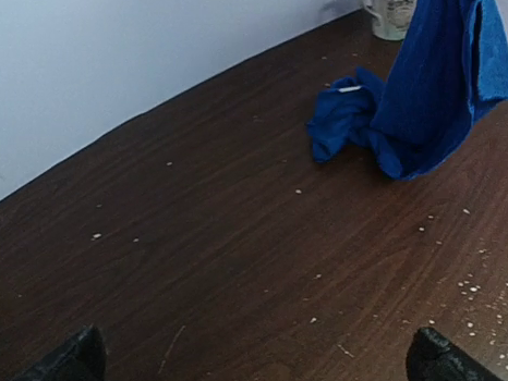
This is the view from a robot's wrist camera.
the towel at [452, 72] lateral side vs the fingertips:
Right.
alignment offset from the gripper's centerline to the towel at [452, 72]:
Right by 17 cm / up by 4 cm.
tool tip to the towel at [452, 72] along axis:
23 cm.
